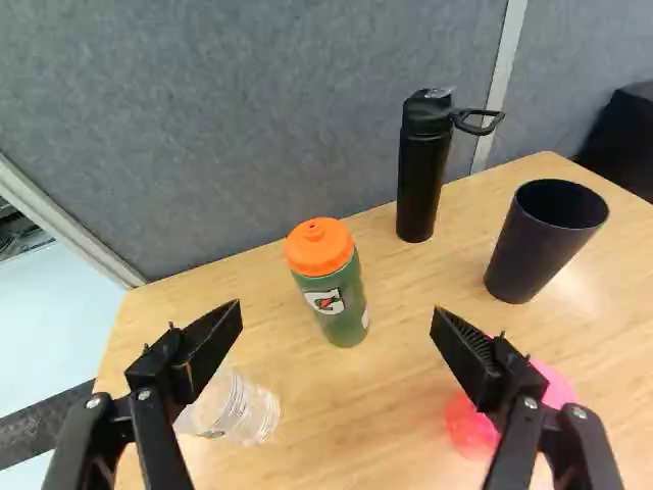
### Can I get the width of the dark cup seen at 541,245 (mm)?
93 mm

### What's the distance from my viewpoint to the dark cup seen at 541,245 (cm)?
26.6 cm

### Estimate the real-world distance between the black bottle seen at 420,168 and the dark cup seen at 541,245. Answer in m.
0.181 m

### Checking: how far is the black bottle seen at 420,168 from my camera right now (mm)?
360 mm

